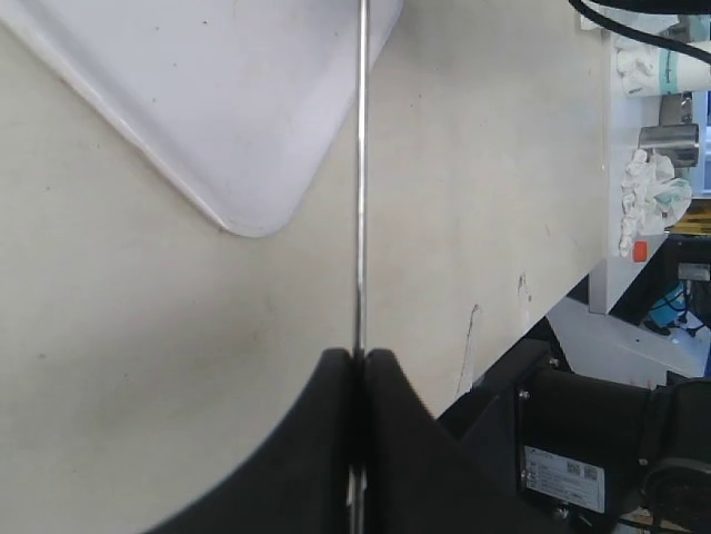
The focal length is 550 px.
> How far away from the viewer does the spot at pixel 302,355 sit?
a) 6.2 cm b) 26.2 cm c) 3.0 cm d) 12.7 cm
b) 26.2 cm
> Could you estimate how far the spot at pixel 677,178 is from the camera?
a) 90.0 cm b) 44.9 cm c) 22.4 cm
a) 90.0 cm
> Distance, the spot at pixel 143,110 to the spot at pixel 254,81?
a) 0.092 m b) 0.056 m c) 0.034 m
b) 0.056 m
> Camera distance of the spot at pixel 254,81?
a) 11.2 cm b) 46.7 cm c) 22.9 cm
c) 22.9 cm
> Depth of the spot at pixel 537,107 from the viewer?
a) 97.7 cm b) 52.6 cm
b) 52.6 cm
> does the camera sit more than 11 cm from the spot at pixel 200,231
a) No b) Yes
b) Yes
